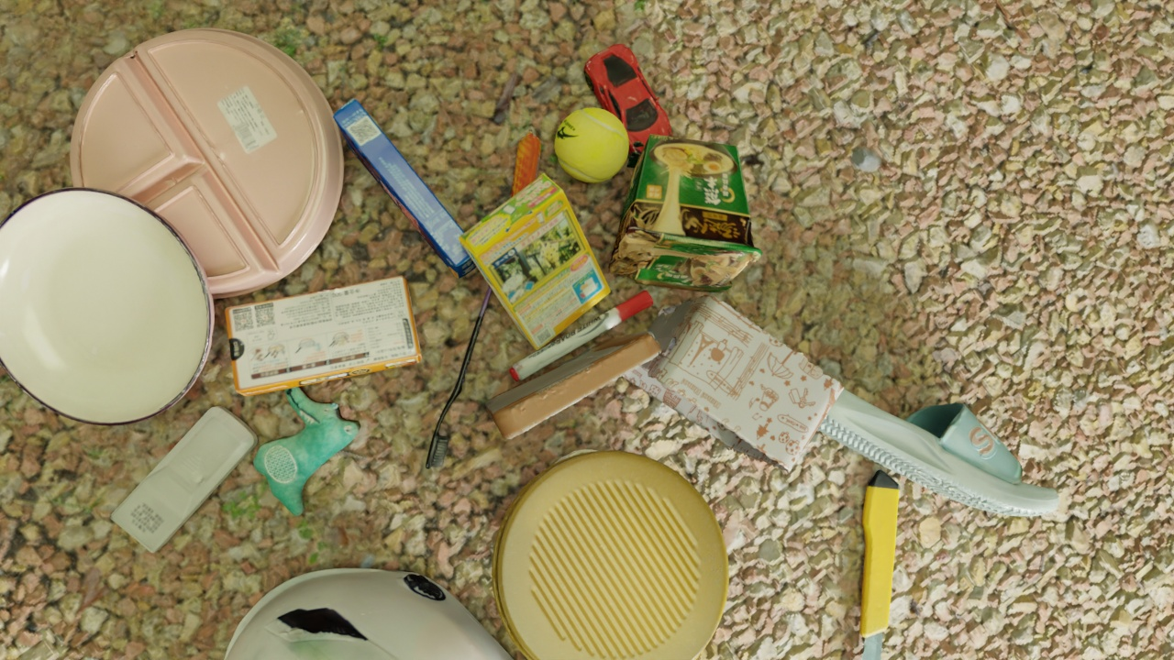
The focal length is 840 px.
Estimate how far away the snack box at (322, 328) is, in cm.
71.8
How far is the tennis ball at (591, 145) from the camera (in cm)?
74.1
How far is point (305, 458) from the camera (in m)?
0.702
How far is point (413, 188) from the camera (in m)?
0.697
